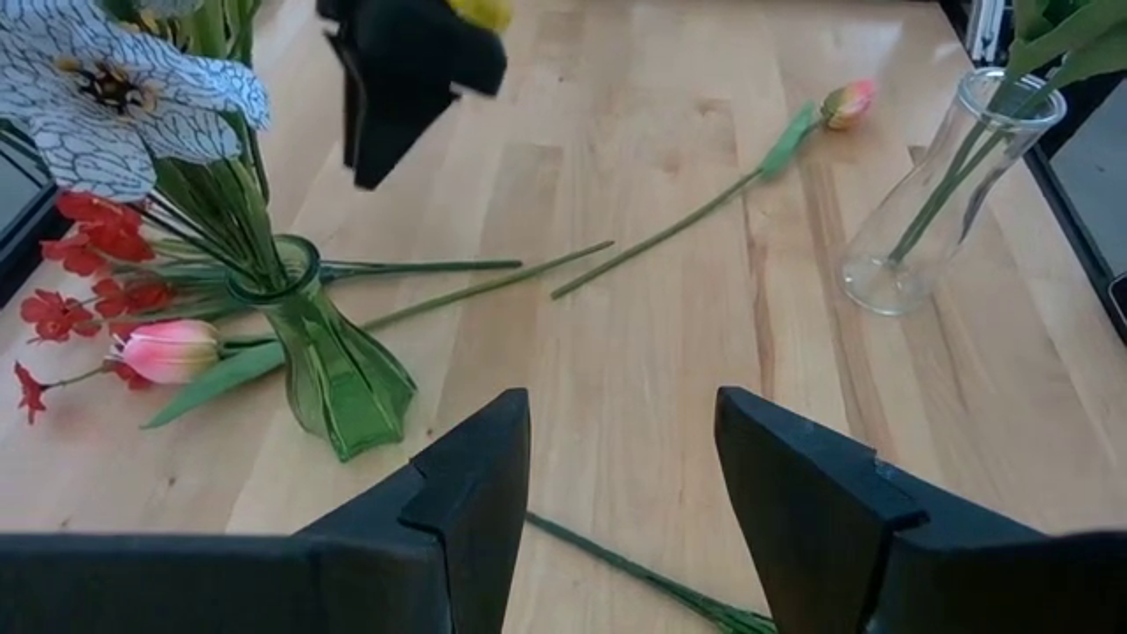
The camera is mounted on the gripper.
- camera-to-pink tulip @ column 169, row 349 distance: 31.3 cm.
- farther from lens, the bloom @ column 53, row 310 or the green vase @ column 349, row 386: The bloom.
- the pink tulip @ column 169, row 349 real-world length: 5.8 cm.
